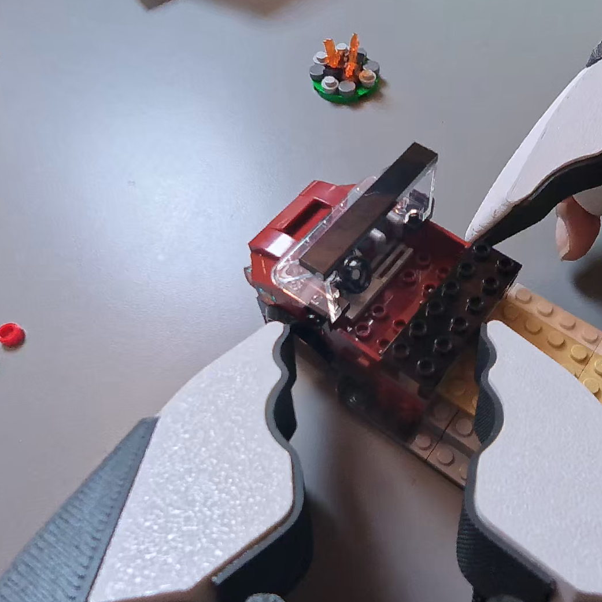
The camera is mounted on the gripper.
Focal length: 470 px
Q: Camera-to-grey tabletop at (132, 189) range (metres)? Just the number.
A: 0.219
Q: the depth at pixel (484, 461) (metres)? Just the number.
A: 0.074
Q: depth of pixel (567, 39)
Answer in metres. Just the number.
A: 0.238
